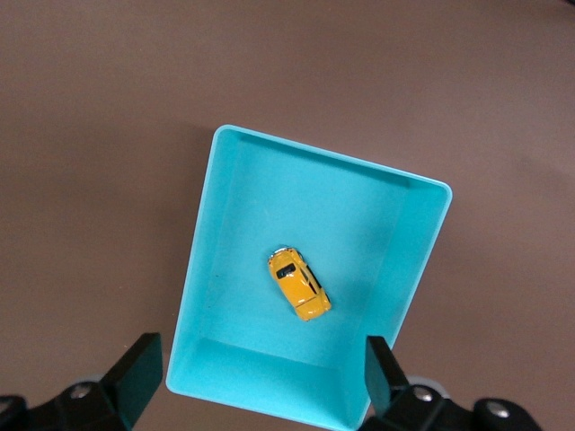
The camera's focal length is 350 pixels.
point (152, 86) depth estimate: 41.6 centimetres
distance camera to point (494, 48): 39.6 centimetres
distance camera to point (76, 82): 41.7 centimetres
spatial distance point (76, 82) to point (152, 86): 9.2 centimetres
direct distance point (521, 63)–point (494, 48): 3.7 centimetres
